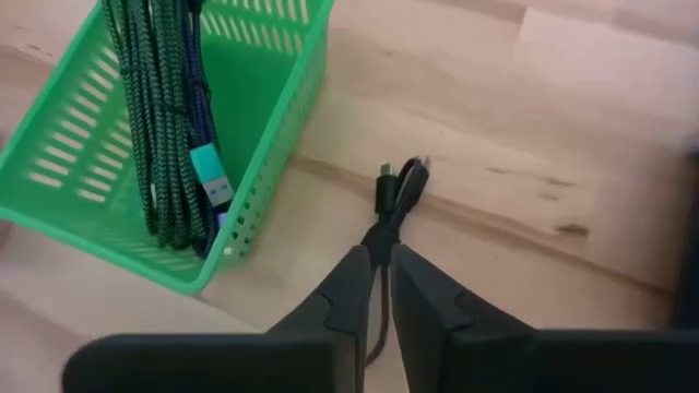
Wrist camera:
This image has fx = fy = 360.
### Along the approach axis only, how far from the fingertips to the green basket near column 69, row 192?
7.1 cm

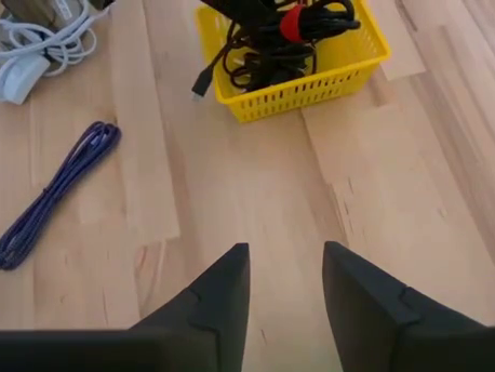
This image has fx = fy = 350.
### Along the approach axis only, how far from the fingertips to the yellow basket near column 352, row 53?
26.9 cm

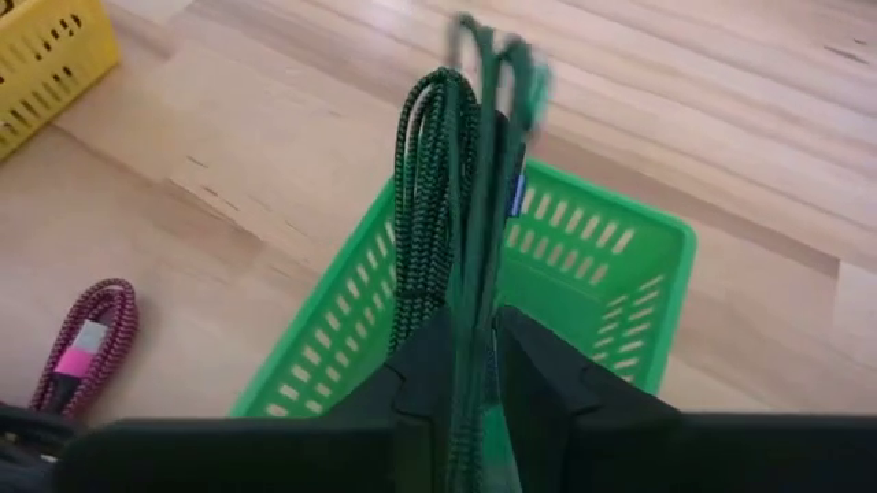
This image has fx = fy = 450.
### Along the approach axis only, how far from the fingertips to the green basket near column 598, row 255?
8.4 cm

